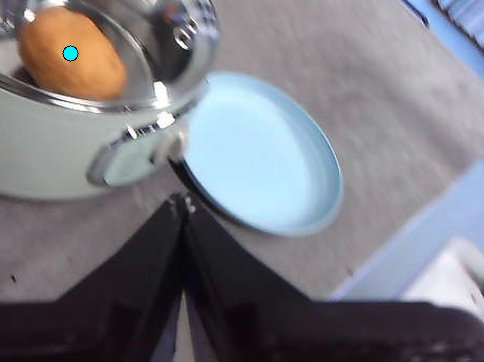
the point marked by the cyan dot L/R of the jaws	left
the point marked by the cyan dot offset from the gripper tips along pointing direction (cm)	23.9
